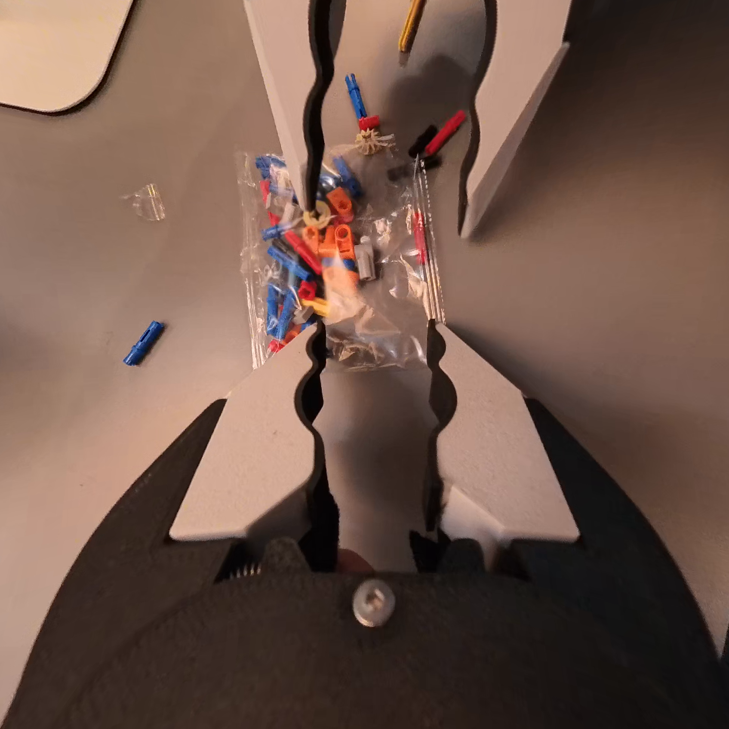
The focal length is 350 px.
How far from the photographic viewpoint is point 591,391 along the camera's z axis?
14.0 centimetres

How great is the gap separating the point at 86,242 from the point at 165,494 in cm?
18.0

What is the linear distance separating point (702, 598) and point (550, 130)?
20.2cm

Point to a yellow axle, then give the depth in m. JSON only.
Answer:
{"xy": [415, 7], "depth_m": 0.167}

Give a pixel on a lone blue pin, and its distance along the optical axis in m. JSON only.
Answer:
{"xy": [143, 342], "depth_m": 0.169}

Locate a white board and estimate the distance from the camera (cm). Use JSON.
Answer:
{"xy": [31, 38], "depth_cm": 20.3}

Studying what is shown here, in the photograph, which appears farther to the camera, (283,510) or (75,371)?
(75,371)

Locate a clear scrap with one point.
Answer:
(145,203)

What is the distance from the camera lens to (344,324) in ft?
0.523

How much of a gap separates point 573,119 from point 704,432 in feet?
0.478

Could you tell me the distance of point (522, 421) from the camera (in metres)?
0.084

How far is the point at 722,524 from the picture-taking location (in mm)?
128

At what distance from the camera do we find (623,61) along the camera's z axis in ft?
0.502

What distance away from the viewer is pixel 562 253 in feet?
0.487

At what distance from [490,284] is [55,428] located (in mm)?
219

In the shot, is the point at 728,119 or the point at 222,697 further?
the point at 728,119

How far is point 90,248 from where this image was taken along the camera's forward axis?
0.185 metres

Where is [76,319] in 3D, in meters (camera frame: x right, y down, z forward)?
(-0.145, -0.022, 0.181)

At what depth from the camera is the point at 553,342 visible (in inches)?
5.70

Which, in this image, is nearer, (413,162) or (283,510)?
(283,510)

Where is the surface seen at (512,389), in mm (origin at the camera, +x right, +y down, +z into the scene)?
(41, 7, 94)
